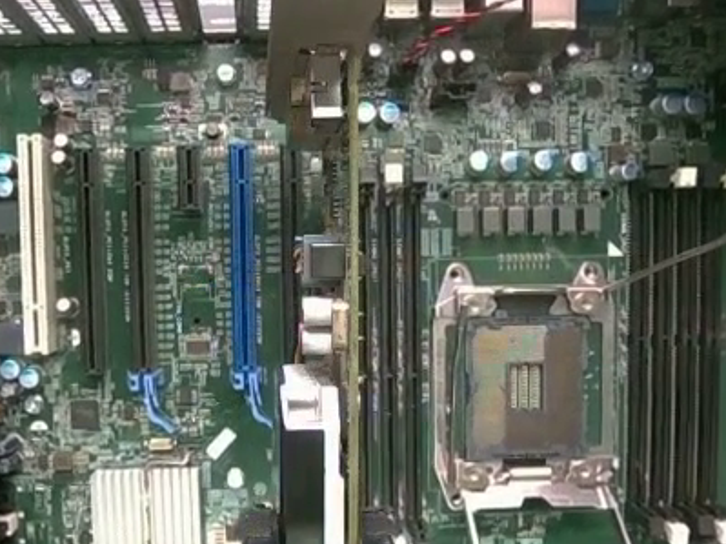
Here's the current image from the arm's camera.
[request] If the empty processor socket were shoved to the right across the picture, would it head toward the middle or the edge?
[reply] The edge.
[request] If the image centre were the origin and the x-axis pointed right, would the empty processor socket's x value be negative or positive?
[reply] Positive.
